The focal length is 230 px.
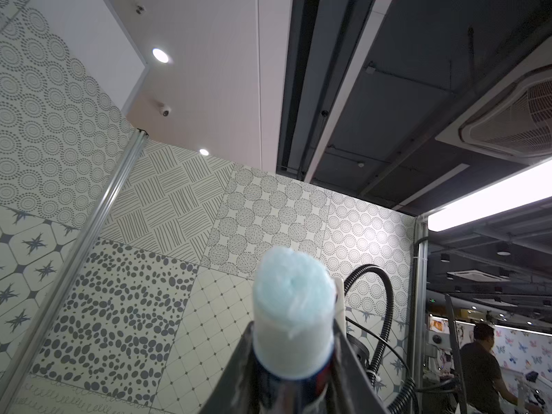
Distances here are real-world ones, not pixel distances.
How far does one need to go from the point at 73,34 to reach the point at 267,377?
3.104ft

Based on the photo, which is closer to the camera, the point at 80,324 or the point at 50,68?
the point at 50,68

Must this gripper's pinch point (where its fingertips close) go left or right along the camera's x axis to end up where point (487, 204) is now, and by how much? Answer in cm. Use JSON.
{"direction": "right", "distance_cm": 51.2}

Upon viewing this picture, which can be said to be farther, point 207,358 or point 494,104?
point 494,104

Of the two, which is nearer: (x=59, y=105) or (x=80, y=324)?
(x=59, y=105)

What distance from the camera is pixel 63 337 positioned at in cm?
67.1

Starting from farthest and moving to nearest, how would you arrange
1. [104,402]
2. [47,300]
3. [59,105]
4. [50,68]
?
[47,300], [104,402], [59,105], [50,68]

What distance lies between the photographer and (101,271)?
723mm

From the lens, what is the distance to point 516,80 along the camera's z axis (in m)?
1.405

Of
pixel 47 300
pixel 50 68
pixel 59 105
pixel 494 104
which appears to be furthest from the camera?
pixel 494 104

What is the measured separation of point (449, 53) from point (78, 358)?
3.060m

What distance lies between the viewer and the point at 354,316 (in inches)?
28.10

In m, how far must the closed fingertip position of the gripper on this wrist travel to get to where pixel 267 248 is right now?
0.661

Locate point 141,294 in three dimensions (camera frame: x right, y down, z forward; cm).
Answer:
(-38.5, 23.5, 70.4)

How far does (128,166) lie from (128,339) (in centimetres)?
49.4

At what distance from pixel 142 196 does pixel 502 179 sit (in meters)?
1.006

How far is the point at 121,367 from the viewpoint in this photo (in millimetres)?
652

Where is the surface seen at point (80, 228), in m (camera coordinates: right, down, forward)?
(-0.570, 0.059, 0.726)

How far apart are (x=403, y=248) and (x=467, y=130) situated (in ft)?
5.922

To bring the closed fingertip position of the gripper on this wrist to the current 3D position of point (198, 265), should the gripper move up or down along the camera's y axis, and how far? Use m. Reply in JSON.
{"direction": "down", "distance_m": 0.118}

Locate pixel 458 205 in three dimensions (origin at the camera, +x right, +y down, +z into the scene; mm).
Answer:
(513, -5, 618)

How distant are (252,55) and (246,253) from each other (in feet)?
5.588

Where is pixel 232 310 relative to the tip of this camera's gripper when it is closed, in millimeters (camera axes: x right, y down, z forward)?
(-132, 233, 600)

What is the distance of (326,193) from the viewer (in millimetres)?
817

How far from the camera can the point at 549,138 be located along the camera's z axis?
5.329 ft

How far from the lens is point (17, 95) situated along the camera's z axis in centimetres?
48.9

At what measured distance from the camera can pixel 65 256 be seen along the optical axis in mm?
702
